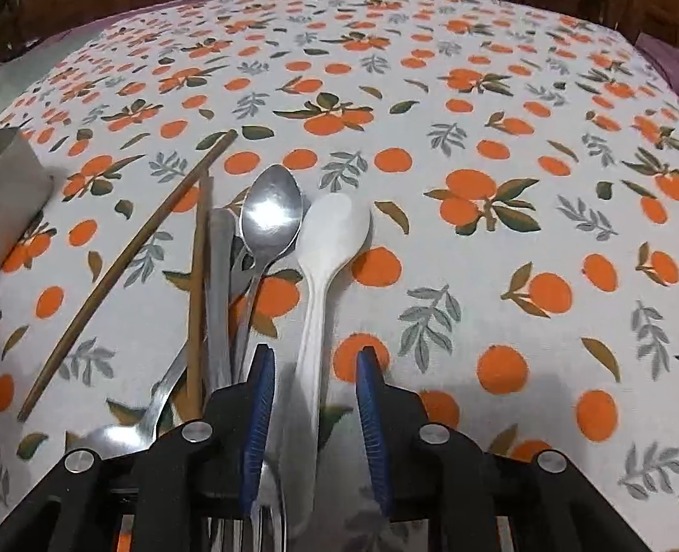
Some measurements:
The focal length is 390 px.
Work out how far the white plastic spoon @ (330,241) is from the camera's viewpoint. Round it.
Approx. 16cm.
Give me the depth of the surface at (167,185). Round it.
Approx. 21cm.
What's nearer the camera in this picture, the surface at (528,35) or the metal spoon @ (271,209)?
The metal spoon @ (271,209).
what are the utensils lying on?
a tablecloth with an orange fruit print
camera to the brown chopstick @ (123,262) distance pls
Round it.
Approx. 18cm.
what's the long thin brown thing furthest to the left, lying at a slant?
chopstick
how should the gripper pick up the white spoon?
close gently across its handle
